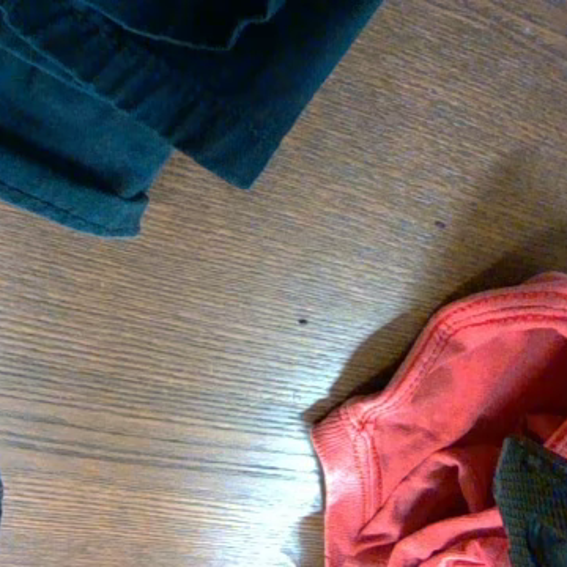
### Moving the navy garment located at (32, 100) the greatest distance sideways to touch a side border, which border, right or left, would it touch?
right

### Which vertical edge of the picture, left or right, is furthest from the wrinkled orange cloth located at (539, 363)?
left

